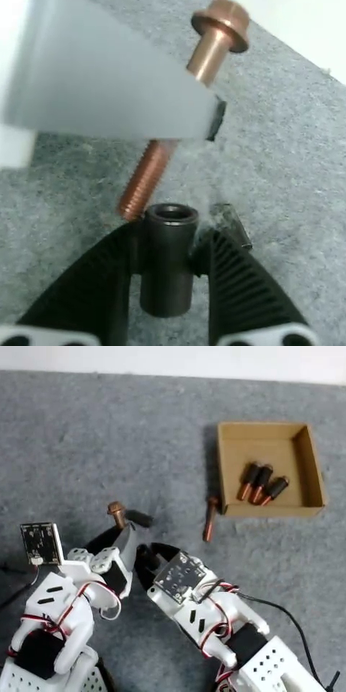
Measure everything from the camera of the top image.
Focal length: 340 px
Q: Give the true size of the black sleeve near (168, 260) along its longest axis.
Options: 2 cm | 4 cm
A: 4 cm
